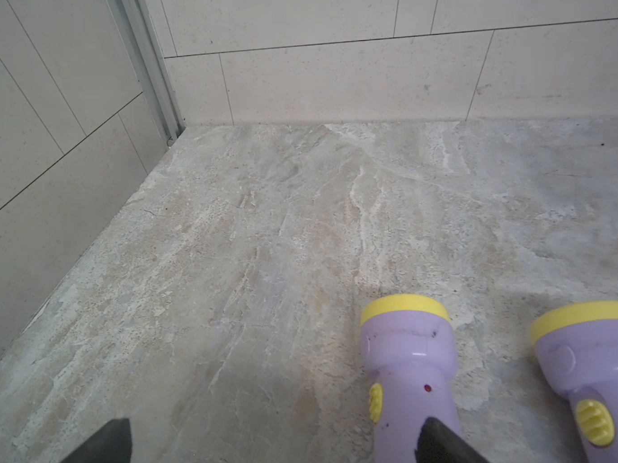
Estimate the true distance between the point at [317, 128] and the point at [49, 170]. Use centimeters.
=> 29 centimeters
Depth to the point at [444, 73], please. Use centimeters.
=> 38 centimeters
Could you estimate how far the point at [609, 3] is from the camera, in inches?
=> 13 inches
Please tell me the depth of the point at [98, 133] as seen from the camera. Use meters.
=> 0.33 meters
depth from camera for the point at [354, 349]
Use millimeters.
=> 183 millimeters
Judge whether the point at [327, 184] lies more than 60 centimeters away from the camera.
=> Nope
